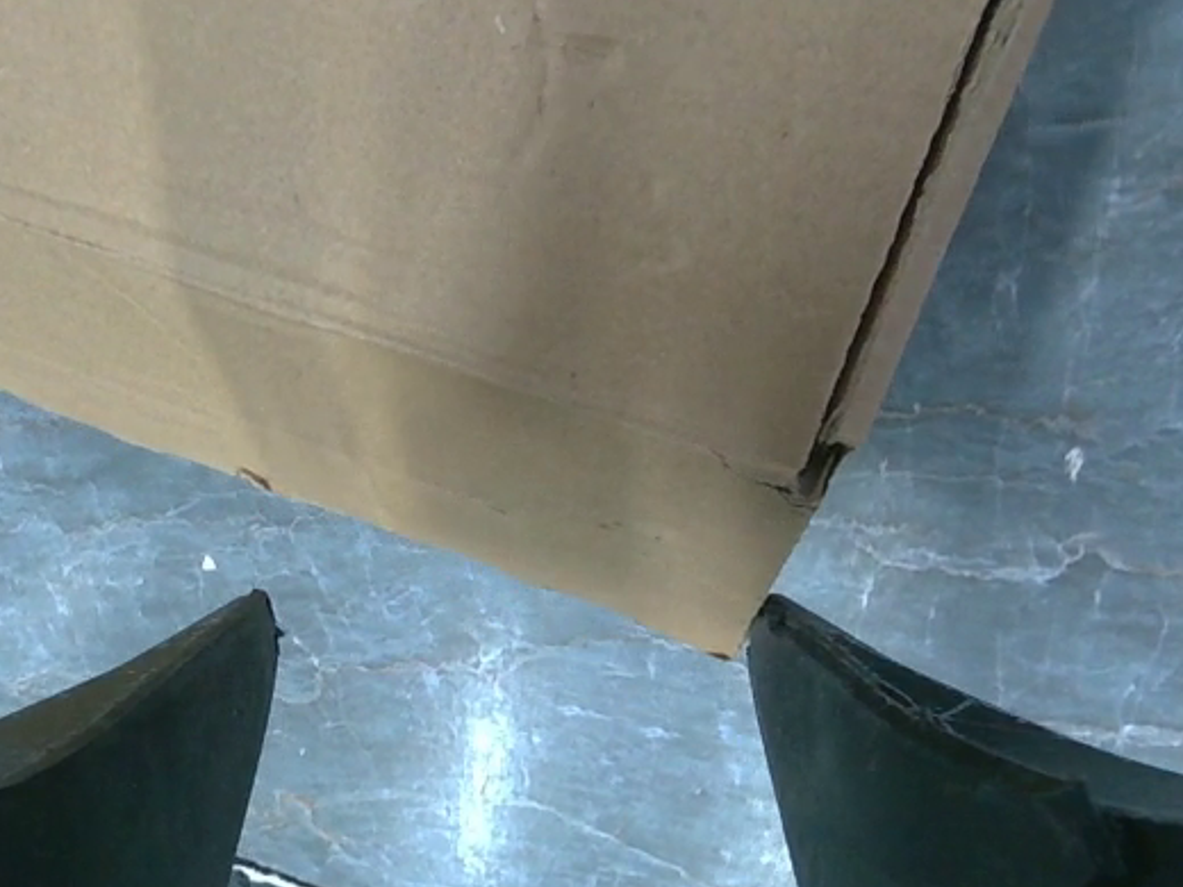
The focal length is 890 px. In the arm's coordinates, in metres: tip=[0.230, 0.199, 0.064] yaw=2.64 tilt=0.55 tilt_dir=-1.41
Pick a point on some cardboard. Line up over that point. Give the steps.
Cardboard: pixel (526, 267)
Where the gripper would land: (597, 492)
Error right in the image ≈ 0.007 m (measured parallel to the ground, though from here the point appears left of the landing spot)
Error up in the image ≈ 0.060 m
Image right, in the arm's axes = (cos(yaw), sin(yaw)) = (cos(2.64), sin(2.64)) = (-0.877, 0.481)
Image up, in the arm's axes = (-sin(yaw), cos(yaw)) = (-0.481, -0.877)
Move = error right × image right + error up × image up = 0.007 × (-0.877, 0.481) + 0.060 × (-0.481, -0.877) = (-0.035, -0.049) m
New position = tip + move = (0.230, 0.199) + (-0.035, -0.049) = (0.195, 0.150) m
Length of the move = √((-0.035)² + (-0.049)²) = 0.060 m
Lined up before moving (within 0.02 m)? 0.060 ≥ 0.02, so no
